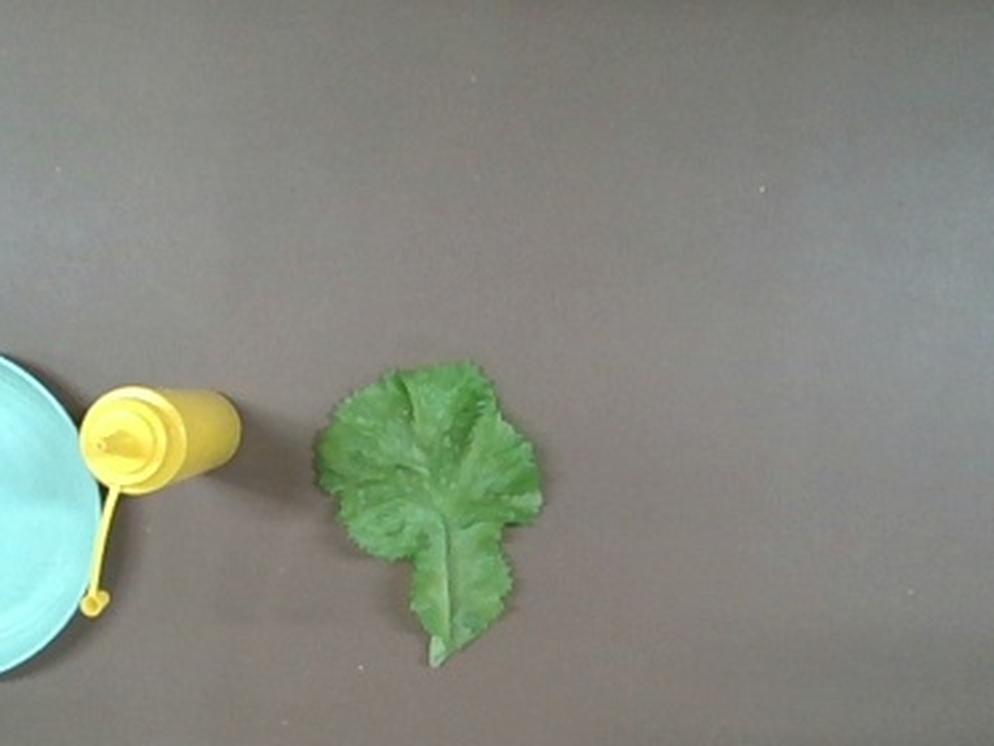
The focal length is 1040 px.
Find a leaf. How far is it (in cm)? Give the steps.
Pixel: (427, 470)
Opposite edges: (372, 384), (507, 595)
Span in the image = √((507 - 372)² + (595 - 384)²) = 250 px
Real span ≈ 14.3 cm
Depth = focal length × real span / span in the image = 1040 × 14.3 / 250 = 59.5 cm
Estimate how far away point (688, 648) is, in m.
0.596
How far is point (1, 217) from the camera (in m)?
0.588
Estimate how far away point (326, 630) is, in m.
0.604
